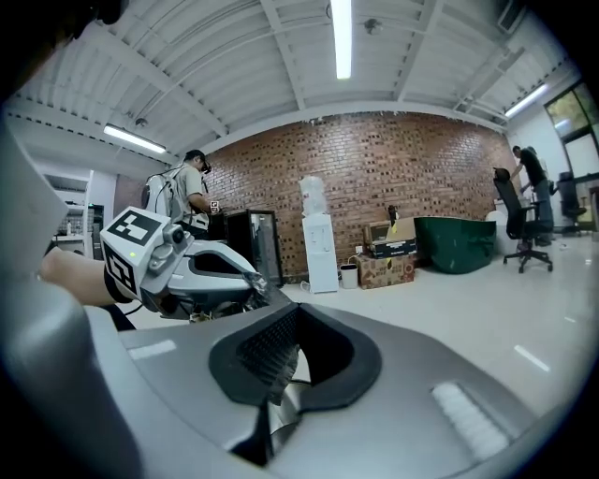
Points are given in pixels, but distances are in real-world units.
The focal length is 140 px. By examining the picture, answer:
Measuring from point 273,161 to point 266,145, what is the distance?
13.06 inches

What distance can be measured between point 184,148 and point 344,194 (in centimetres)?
320.0

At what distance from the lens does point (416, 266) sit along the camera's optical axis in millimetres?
1598

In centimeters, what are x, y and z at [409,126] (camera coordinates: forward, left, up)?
(155.1, -173.6, 170.6)

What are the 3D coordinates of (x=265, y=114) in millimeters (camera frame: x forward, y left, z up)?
(1856, 552, 1960)

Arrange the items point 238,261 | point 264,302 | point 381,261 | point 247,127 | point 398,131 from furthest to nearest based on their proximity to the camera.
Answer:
point 247,127, point 398,131, point 381,261, point 238,261, point 264,302

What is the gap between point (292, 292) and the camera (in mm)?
1612

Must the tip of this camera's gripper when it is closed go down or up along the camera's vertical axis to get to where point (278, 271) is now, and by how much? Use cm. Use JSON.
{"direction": "down", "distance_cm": 44.9}

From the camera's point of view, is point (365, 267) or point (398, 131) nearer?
point (365, 267)

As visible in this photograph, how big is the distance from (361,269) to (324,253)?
43.8 centimetres

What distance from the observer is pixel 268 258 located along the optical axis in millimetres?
1796

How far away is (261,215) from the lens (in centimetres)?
175.2

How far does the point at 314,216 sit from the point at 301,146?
1183mm

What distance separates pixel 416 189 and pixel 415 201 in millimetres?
184

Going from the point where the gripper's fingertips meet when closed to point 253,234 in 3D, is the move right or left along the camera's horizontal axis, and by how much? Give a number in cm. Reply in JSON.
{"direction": "left", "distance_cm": 55.3}

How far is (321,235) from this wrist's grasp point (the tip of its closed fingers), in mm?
1378

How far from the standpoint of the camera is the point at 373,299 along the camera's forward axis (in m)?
1.114

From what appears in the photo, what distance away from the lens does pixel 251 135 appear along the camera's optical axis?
1.974m

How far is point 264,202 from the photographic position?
2008mm

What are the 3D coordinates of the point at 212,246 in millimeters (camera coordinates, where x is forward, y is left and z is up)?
(180, 121, -16)

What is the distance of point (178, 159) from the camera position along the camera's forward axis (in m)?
2.294

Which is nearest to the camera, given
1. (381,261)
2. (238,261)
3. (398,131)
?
(238,261)

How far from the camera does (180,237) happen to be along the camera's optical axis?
0.483 ft

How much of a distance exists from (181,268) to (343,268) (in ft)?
5.604

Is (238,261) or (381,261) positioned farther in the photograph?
(381,261)

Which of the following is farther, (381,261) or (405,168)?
(405,168)

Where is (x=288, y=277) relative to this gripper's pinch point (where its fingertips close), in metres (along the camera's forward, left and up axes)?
(1.846, 0.143, -0.552)
